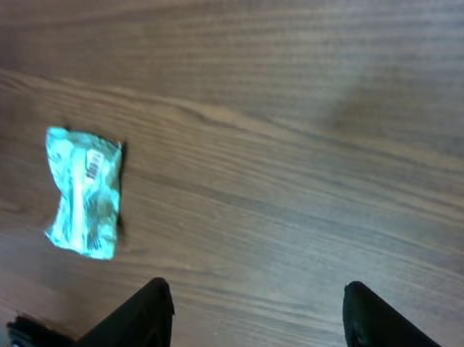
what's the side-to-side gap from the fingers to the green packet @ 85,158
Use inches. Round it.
6in to the left.
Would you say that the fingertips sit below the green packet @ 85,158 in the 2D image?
Yes.
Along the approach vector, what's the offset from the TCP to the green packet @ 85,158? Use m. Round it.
About 0.20m.
